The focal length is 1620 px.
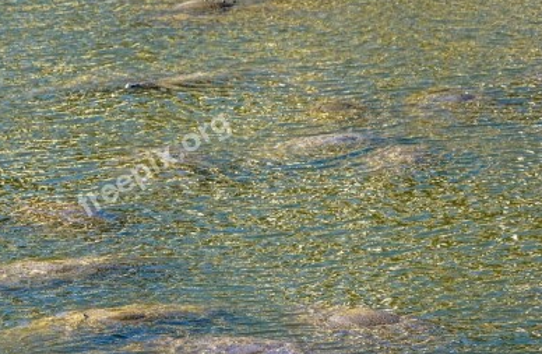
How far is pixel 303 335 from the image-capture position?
11135 mm

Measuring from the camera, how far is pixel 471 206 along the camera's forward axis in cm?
1371

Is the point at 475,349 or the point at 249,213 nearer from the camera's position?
the point at 475,349

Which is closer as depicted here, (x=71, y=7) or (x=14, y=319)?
(x=14, y=319)

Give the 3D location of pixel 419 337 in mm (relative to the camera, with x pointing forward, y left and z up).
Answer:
(11097, -1014, -1096)

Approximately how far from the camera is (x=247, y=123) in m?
15.8

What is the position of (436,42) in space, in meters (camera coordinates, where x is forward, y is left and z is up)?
(18.08, -1.83, 1.48)

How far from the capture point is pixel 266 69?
57.4 ft

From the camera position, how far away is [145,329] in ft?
36.7

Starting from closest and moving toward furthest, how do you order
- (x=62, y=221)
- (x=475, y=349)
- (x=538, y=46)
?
1. (x=475, y=349)
2. (x=62, y=221)
3. (x=538, y=46)

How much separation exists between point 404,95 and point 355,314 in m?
5.38

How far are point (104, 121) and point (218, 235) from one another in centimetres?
327

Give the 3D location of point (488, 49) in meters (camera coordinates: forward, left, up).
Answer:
(17.76, -2.35, 1.38)

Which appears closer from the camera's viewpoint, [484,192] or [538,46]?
[484,192]

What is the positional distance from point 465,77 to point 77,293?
20.7ft

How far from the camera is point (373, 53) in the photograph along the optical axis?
1785cm

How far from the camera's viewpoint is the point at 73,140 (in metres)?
15.5

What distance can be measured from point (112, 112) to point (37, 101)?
857 millimetres

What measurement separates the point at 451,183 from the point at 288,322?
3.30 metres

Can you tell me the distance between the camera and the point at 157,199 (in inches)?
551

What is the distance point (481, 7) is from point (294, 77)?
3.22 meters

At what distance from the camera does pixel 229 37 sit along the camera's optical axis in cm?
1862

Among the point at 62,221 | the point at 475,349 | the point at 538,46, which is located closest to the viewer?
the point at 475,349
